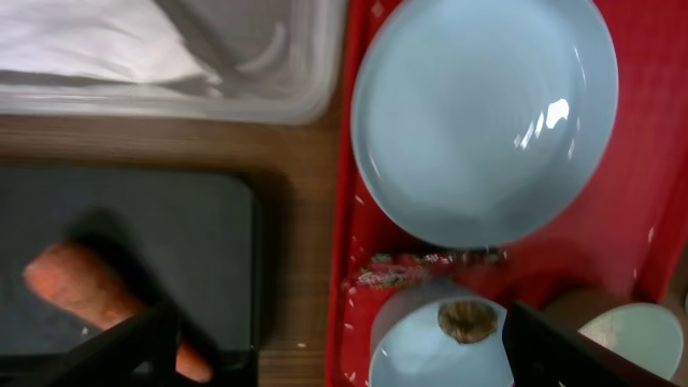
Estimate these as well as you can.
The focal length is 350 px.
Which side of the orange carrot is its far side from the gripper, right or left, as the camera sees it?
left
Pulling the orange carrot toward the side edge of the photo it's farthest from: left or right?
right
